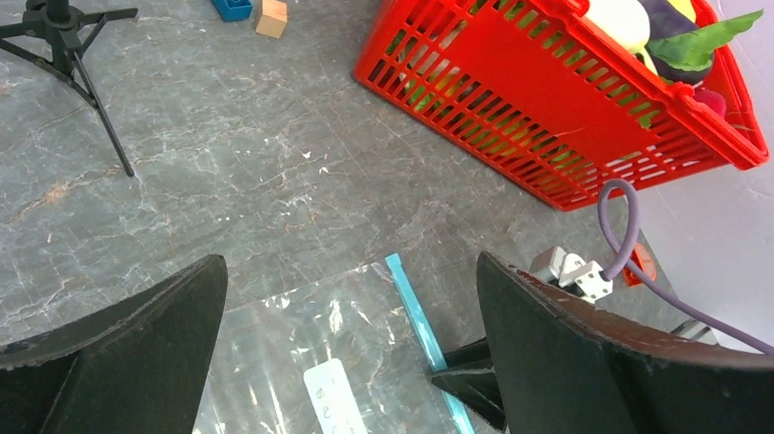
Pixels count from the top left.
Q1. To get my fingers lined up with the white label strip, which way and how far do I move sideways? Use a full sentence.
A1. The lateral move that lines the hand up with the white label strip is 2.4 centimetres left.

